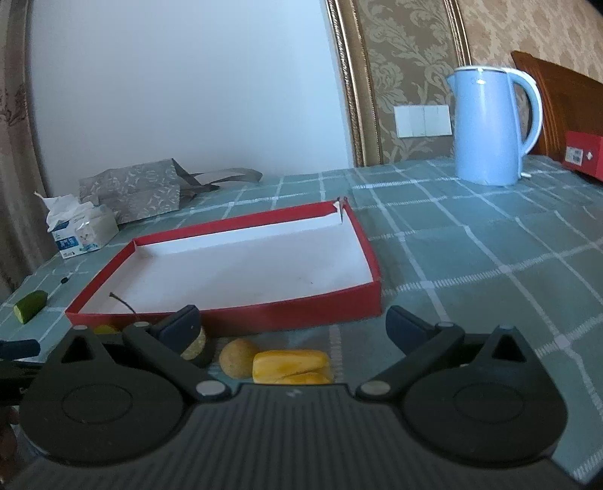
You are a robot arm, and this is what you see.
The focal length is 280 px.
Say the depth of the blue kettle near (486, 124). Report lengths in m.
0.401
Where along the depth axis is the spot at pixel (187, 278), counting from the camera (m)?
0.314
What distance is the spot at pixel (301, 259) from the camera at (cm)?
31.2
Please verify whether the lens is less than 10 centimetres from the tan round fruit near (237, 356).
No
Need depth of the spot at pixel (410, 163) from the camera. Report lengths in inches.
24.8
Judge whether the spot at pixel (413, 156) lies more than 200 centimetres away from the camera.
No
